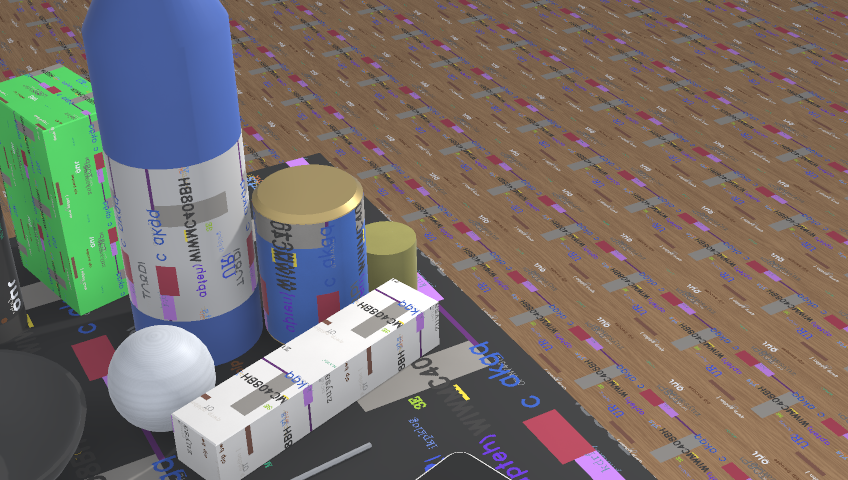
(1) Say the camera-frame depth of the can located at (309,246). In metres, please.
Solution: 0.806
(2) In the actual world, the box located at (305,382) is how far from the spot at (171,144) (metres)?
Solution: 0.167
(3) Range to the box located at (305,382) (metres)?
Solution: 0.770
